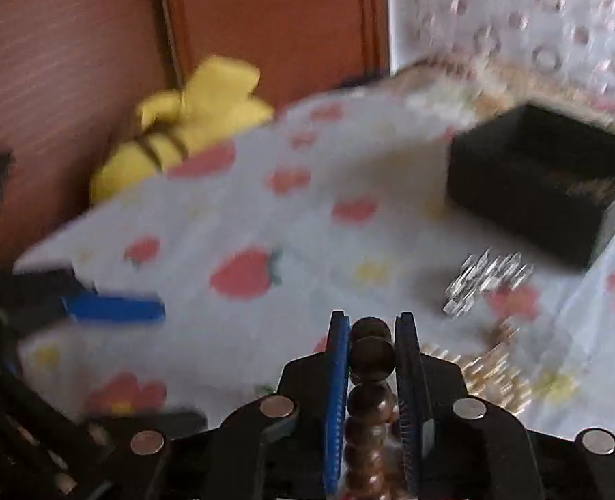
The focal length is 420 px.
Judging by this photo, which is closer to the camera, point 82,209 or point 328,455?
point 328,455

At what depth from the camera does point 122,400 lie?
0.709ft

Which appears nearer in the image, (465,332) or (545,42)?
(465,332)

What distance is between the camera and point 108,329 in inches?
10.26

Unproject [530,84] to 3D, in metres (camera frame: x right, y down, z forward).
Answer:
(0.709, -0.535, 1.142)

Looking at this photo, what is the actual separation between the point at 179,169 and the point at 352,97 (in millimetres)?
241

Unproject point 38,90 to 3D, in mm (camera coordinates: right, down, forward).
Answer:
(-536, -289, 651)

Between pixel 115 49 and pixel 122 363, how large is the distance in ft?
2.451

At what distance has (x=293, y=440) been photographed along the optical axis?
75 mm

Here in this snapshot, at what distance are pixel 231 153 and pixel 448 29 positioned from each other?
1997mm

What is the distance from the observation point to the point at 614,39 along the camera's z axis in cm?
134.4

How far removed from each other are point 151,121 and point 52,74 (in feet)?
0.835

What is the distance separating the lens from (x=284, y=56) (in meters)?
1.042

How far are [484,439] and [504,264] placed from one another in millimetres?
199

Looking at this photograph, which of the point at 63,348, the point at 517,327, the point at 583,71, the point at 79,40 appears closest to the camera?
the point at 517,327

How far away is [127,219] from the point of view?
1.188 feet

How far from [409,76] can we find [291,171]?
101.6 centimetres

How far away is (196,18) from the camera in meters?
0.809

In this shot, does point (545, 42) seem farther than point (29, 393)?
Yes

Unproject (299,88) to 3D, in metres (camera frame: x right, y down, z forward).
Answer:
(-0.032, -0.453, 1.128)

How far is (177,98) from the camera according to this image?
0.683 metres

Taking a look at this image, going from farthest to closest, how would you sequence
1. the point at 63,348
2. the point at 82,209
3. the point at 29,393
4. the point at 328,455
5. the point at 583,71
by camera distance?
the point at 583,71
the point at 82,209
the point at 63,348
the point at 29,393
the point at 328,455

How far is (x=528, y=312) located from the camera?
0.222 metres
